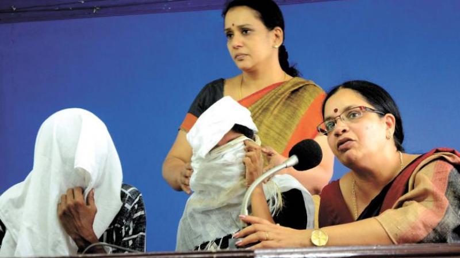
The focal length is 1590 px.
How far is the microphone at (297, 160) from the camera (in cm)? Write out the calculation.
Edge pixels: (241, 203), (320, 147)
Physical span parallel to the image plane ≈ 28.1 cm
Apparent span = √((320 − 241)² + (203 − 147)²) = 97 px
Depth = focal length × physical span / apparent span = 1590 × 28.1 / 97 = 460.6 cm
